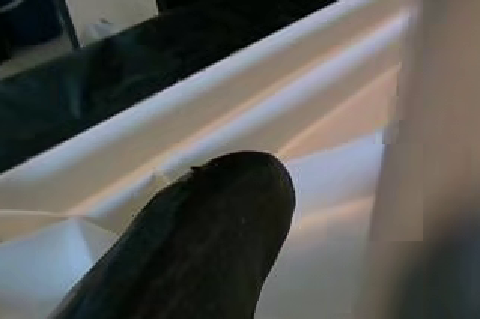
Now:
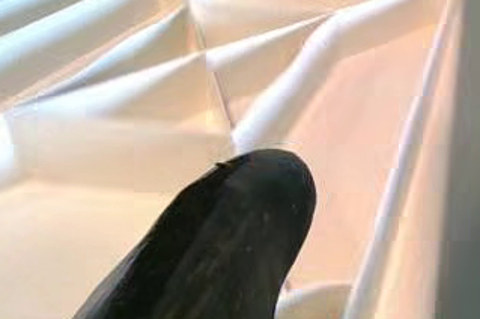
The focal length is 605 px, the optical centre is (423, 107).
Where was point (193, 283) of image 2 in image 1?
on the gripper
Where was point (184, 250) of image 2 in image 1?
on the gripper
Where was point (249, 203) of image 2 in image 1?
on the gripper
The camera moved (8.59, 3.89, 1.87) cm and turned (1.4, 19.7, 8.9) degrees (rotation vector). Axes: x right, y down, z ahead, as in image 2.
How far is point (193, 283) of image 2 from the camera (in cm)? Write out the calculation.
In image 1: it moves with the camera, so can't triangulate
Depth by eye: about 6.2 cm
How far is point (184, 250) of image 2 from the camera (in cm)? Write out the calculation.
In image 1: it moves with the camera, so can't triangulate
Depth by eye: about 6.5 cm
